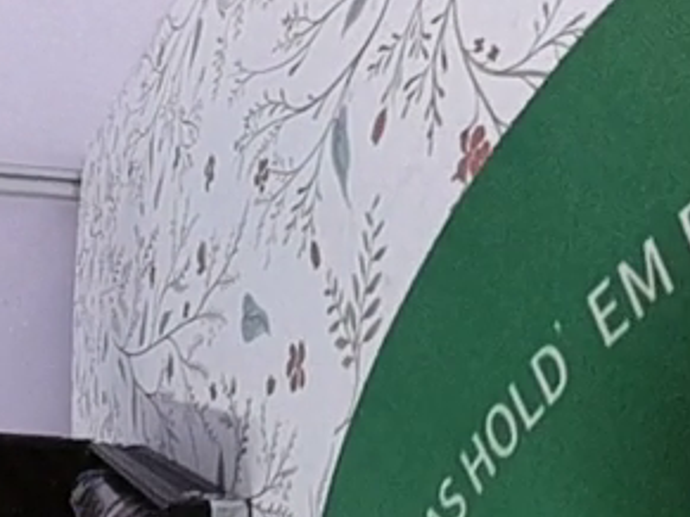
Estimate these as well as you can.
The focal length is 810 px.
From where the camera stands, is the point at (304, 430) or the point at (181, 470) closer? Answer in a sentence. Weighing the point at (304, 430) against the point at (181, 470) for camera distance, the nearer is the point at (304, 430).
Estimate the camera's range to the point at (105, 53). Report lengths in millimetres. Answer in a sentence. Along the camera's viewing axis, the point at (105, 53) is 569 mm out.
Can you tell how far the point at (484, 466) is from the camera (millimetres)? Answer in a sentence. From the lens, the point at (484, 466) is about 159 mm away.
